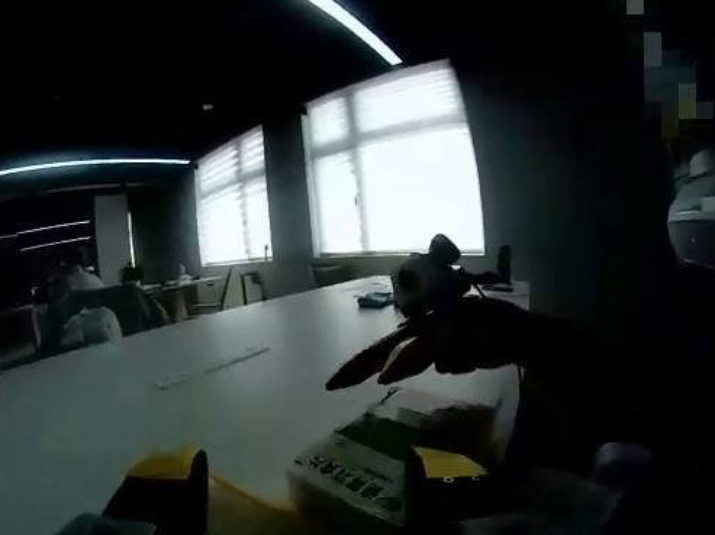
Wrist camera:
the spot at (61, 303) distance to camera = 89.3 cm
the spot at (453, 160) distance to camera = 235.0 cm
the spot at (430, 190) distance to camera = 249.0 cm
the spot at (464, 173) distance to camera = 231.0 cm
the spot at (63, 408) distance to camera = 33.0 cm
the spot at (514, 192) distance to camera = 206.0 cm
